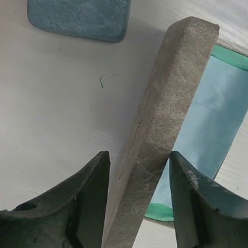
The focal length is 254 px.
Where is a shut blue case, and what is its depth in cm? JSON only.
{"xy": [79, 0], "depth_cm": 16.0}
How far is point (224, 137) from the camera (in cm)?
21.5
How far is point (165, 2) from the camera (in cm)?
19.2
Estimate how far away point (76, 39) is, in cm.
19.8
